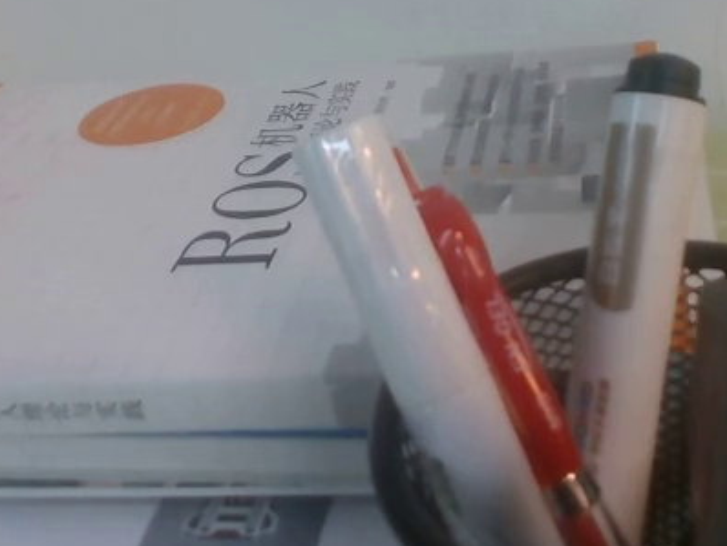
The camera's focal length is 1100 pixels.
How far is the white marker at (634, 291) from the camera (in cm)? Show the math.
Actual span ≈ 1.6 cm
Opposite edges: (587, 285), (675, 298)
Span in the image = √((675 - 587)² + (298 - 285)²) = 89 px
Distance from the camera = focal length × actual span / span in the image = 1100 × 1.6 / 89 = 19.8 cm
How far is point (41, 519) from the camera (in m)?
0.280
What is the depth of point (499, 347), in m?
0.172
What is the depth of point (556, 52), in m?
0.407
